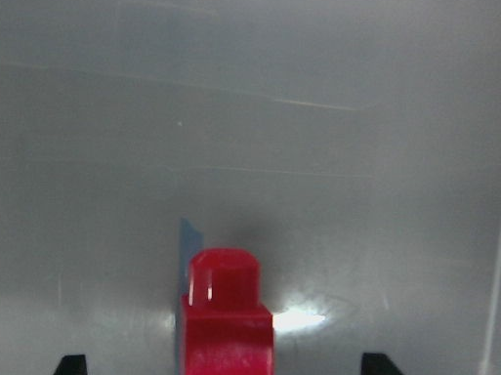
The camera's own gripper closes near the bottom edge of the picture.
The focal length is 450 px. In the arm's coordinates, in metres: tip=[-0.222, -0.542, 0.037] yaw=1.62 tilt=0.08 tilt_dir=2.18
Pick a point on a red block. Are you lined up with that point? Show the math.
Red block: pixel (228, 357)
Spot straight below the gripper: (225, 360)
Error right in the picture: about 0.000 m
Error up in the picture: about 0.003 m
Picture right, in the arm's axes = (cos(yaw), sin(yaw)) = (cos(1.62), sin(1.62)) = (-0.049, 0.999)
Picture up, in the arm's axes = (-sin(yaw), cos(yaw)) = (-0.999, -0.049)
Move = error right * picture right + error up * picture up = 0.000 * (-0.049, 0.999) + 0.003 * (-0.999, -0.049) = (-0.003, 0.000) m
New position = tip + move = (-0.222, -0.542) + (-0.003, 0.000) = (-0.225, -0.542) m
Distance to move = sqrt((-0.003)^2 + 0.000^2) = 0.003 m
Lined up (within 0.02 m)? 0.003 < 0.02, so yes
